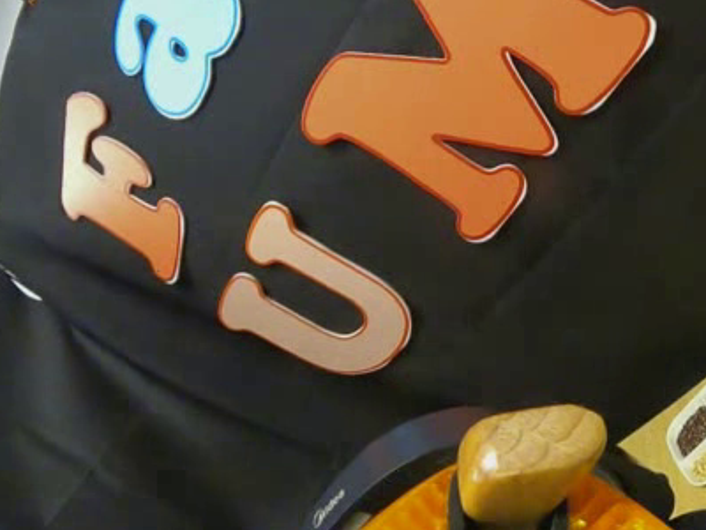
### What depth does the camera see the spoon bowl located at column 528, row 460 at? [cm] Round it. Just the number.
10

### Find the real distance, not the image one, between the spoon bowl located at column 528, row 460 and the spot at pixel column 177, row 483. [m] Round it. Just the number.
0.98

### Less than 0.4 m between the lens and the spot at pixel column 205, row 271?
No.

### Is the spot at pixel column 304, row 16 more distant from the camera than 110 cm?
No.

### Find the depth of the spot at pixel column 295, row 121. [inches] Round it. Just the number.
29

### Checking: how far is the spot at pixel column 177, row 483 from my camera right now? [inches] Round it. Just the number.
36

